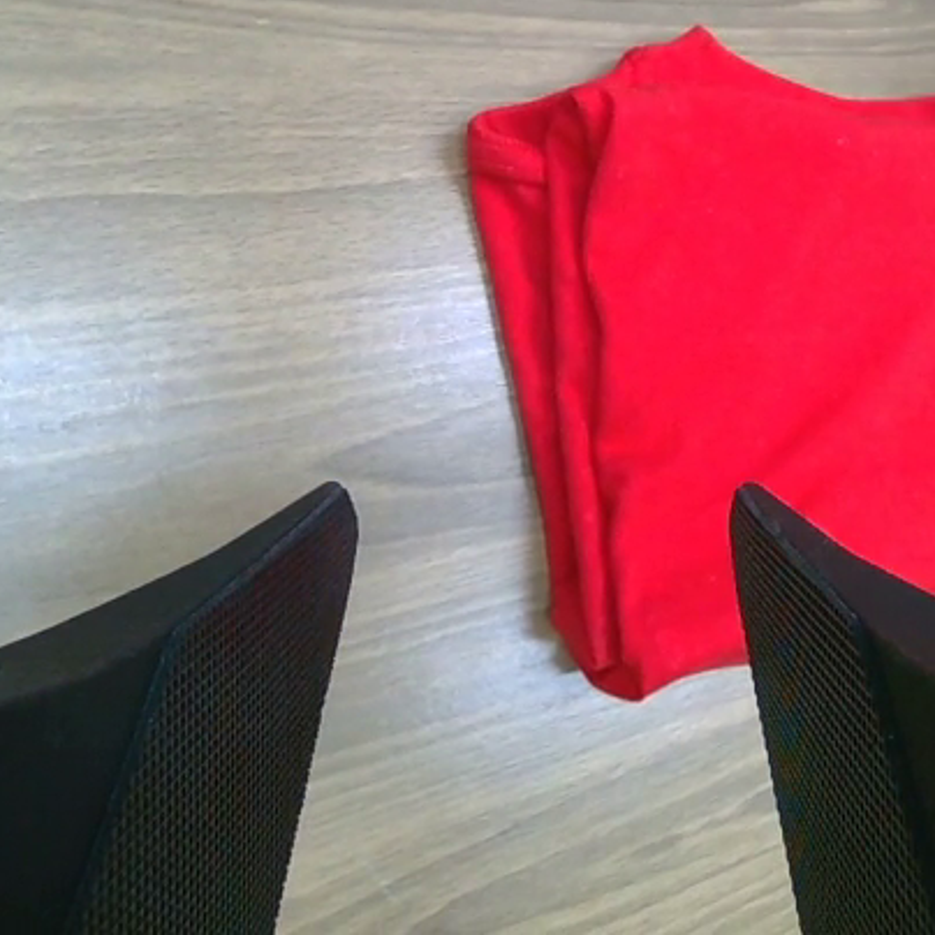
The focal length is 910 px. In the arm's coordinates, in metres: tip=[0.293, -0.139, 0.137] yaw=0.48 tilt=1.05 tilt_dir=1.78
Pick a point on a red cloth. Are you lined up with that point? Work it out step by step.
Red cloth: at (843, 304)
Where the gripper would land if lowered vertically: (372, 503)
Gap right in the picture ≈ 0.159 m
Gap up in the picture ≈ 0.068 m
Picture right, in the arm's axes = (cos(yaw), sin(yaw)) = (cos(0.48), sin(0.48)) = (0.887, 0.462)
Picture up, in the arm's axes = (-sin(yaw), cos(yaw)) = (-0.462, 0.887)
Move = gap right × picture right + gap up × picture up = 0.159 × (0.887, 0.462) + 0.068 × (-0.462, 0.887) = (0.110, 0.134) m
Goal = tip + move = (0.293, -0.139) + (0.110, 0.134) = (0.403, -0.005) m
Distance to move = √(0.110² + 0.134²) = 0.173 m
Lined up (within 0.02 m)? 0.173 ≥ 0.02, so no
